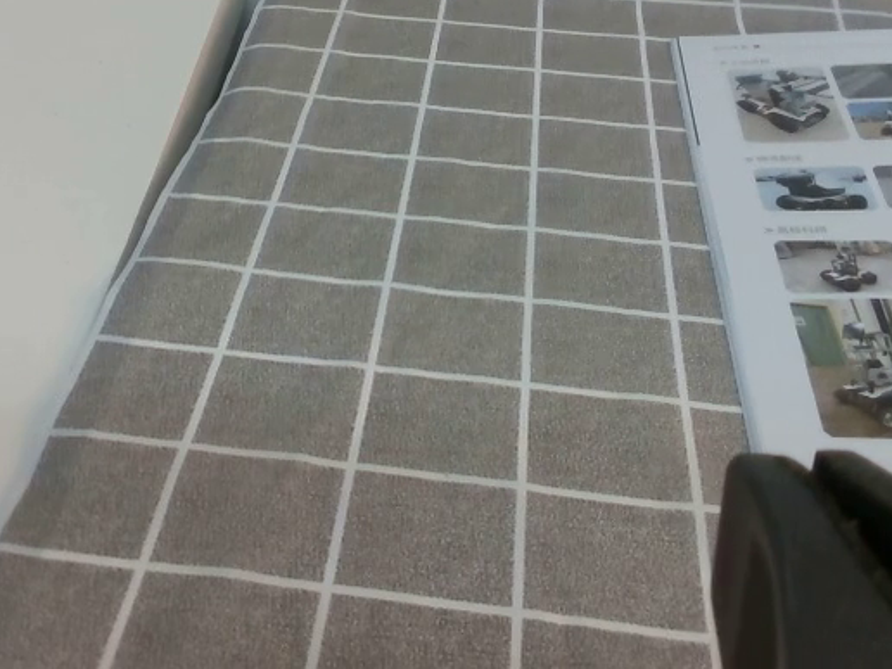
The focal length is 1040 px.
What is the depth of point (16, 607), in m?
0.263
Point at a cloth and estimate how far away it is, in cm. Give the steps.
Position in the image: (419, 273)
Edges: (148, 226), (742, 433)
Size in the image = √((742 − 148)² + (433 − 226)²) = 629 px
Physical size ≈ 21.5 cm
Depth = focal length × physical size ÷ size in the image = 1040 × 21.5 ÷ 629 = 35.5 cm
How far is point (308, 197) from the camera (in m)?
0.398
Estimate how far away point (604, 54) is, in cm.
48.7
